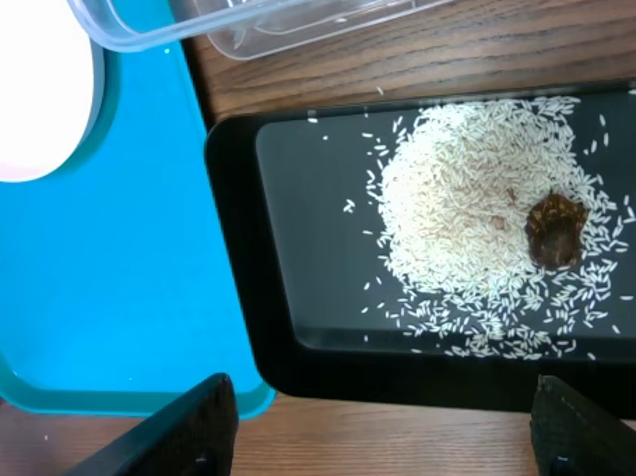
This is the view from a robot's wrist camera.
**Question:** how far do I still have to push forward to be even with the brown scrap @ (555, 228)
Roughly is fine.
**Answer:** 15 cm

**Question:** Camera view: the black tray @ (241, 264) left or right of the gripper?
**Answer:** left

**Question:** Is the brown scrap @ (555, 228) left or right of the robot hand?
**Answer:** right

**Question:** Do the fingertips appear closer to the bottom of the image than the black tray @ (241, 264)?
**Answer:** yes

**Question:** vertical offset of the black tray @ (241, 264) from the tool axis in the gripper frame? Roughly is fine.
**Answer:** down: 6 cm

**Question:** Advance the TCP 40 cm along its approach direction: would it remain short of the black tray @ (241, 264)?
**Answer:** no

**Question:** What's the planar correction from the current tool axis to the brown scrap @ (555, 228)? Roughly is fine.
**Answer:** right: 9 cm and down: 3 cm

